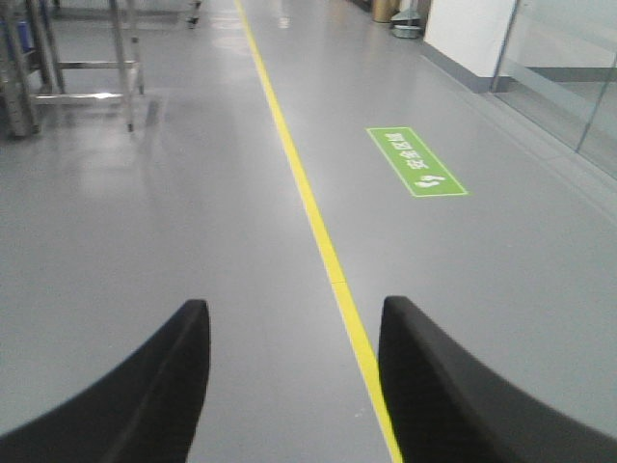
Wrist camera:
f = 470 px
Question: How distant is the spot at pixel (227, 328) from the spot at pixel (555, 157), in meters? Reply in plain English.
Answer: Around 2.09 m, point to point.

Question: Which of the spot at pixel (555, 157) and the spot at pixel (411, 211) is the camera farther from? Reply in plain English.
Answer: The spot at pixel (555, 157), it's more distant.

Question: What's the depth to the spot at pixel (168, 303), in meters? Reply in plain English.
Answer: About 1.51 m.

Question: What is the true 3D distance from the spot at pixel (285, 151) to the spot at pixel (241, 277), in meters? Reply in plain English.
Answer: ~0.99 m

Question: Checking: how far is the spot at pixel (17, 313) from my camera right now, in meters? Reply in plain English.
Answer: Maybe 1.44 m.

Question: From the camera, how far is the spot at pixel (285, 151), in meters? Reply in plain English.
Answer: Close to 2.45 m.

Question: dist the spot at pixel (17, 313) to the spot at pixel (411, 211), in meters? Reply in plain English.
Answer: About 1.49 m apart.

